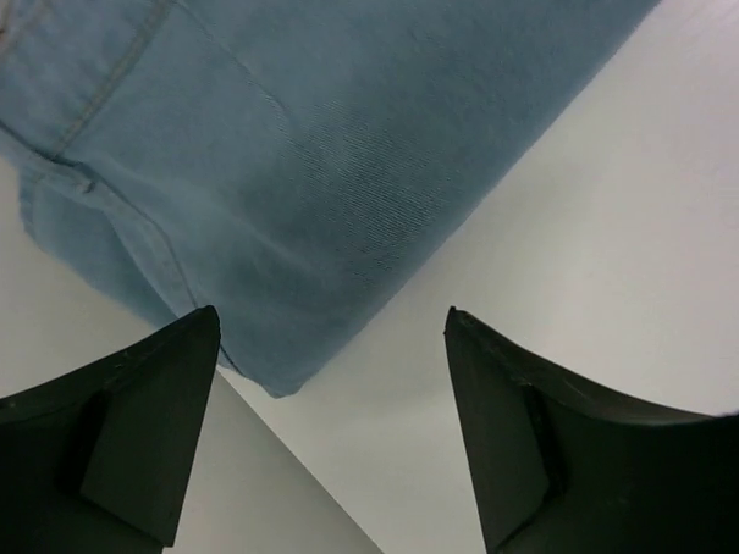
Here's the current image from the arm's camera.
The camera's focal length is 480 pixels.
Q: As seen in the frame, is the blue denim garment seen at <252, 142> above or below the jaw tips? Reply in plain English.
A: In the frame, the blue denim garment seen at <252, 142> is above the jaw tips.
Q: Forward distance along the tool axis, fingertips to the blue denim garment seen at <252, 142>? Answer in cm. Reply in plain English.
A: In the pointing direction, the distance still to close between the jaws and the blue denim garment seen at <252, 142> is 7.2 cm.
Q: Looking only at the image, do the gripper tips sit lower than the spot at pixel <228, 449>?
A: No.
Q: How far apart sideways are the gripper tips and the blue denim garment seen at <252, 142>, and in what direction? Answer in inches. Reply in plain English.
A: Relative to the jaws, the side-to-side position of the blue denim garment seen at <252, 142> is 1.2 in left.
